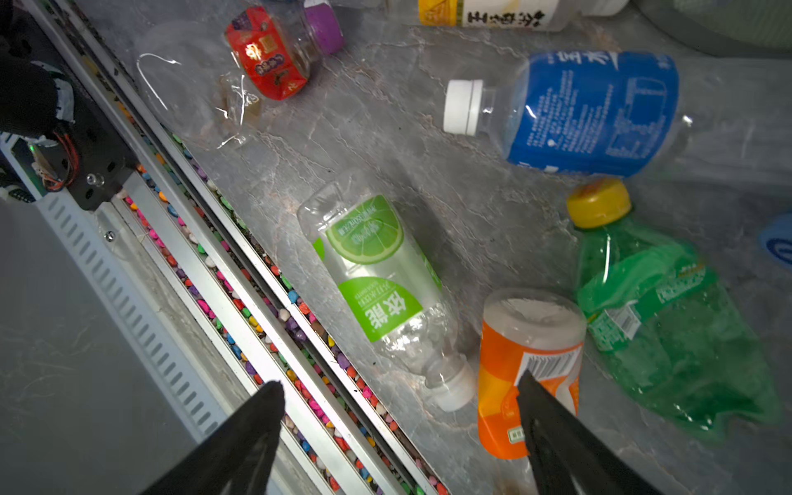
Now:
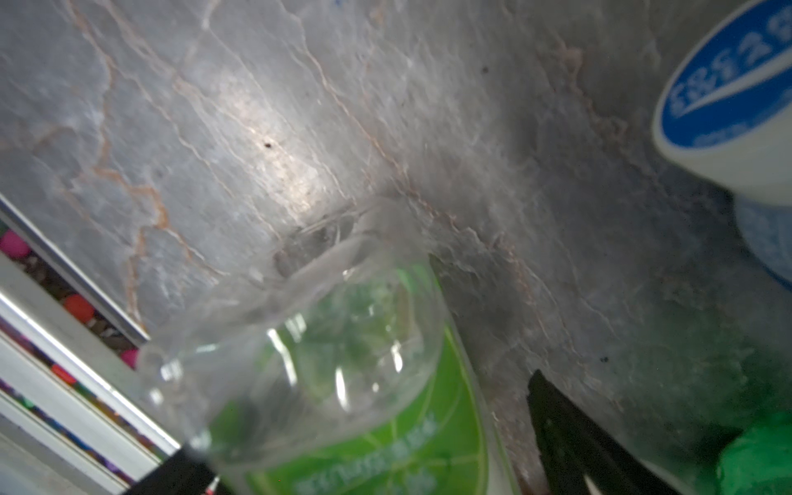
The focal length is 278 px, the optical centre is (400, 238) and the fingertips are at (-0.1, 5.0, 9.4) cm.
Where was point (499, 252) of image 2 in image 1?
[423, 194]
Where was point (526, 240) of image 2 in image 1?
[433, 186]
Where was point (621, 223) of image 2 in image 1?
[470, 170]
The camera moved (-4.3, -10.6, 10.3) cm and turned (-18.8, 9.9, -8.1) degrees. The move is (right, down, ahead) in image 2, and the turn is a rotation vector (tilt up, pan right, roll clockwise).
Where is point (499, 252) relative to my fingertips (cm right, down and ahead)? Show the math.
In image 1: (423, 194)
Lens distortion: small
Corrected for the turn = (423, 194) rotated by (18.8, -9.9, 8.1) degrees = (388, 92)
Disparity in y = 92 − 252 = -160 px
Pixels from centre = 92 − 238 = -146 px
Depth = (focal length × move down − pixels from centre × move ahead) ÷ disparity = (278 × (-10.6) − (-146) × 10.3) ÷ (-160) = (-2946.8 − (-1503.8)) ÷ (-160) = -1443 ÷ (-160) = 9.0 cm
Right of the camera = (x − centre x) × depth ÷ focal length = (499 − 400) × 9.0 ÷ 278 = 3.2 cm
Down from the camera = (y − centre y) × depth ÷ focal length = (252 − 238) × 9.0 ÷ 278 = 0.5 cm
From the fingertips = (right, down, depth) − fingertips = (3.2, 0.5, 9.0) − (-0.1, 5.0, 9.4) = (3.3, -4.5, -0.4) cm
Between the fingers? no
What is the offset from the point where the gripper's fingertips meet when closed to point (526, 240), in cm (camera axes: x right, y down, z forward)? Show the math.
In image 1: (433, 186)
Lens distortion: small
Corrected for the turn = (433, 186) rotated by (18.8, -9.9, 8.1) degrees = (400, 85)
Disparity in y = 85 − 240 = -155 px
Pixels from centre = 85 − 238 = -153 px
Depth = (focal length × move down − pixels from centre × move ahead) ÷ disparity = (278 × (-10.6) − (-153) × 10.3) ÷ (-155) = (-2946.8 − (-1575.9)) ÷ (-155) = -1370.9 ÷ (-155) = 8.8 cm
Right of the camera = (x − centre x) × depth ÷ focal length = (526 − 400) × 8.8 ÷ 278 = 4.0 cm
Down from the camera = (y − centre y) × depth ÷ focal length = (240 − 238) × 8.8 ÷ 278 = 0.1 cm
From the fingertips = (right, down, depth) − fingertips = (4.0, 0.1, 8.8) − (-0.1, 5.0, 9.4) = (4.1, -4.9, -0.6) cm
Between the fingers? no
